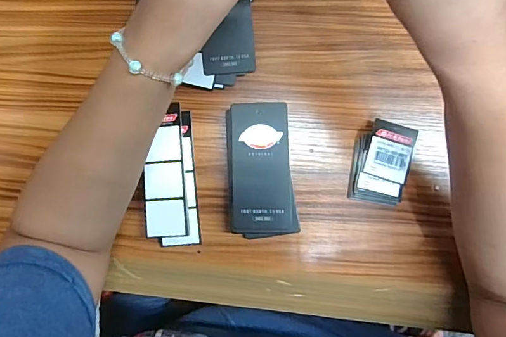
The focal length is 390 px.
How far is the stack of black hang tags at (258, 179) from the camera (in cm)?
34.7
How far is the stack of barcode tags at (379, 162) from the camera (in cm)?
34.2
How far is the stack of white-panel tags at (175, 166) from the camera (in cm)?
35.6
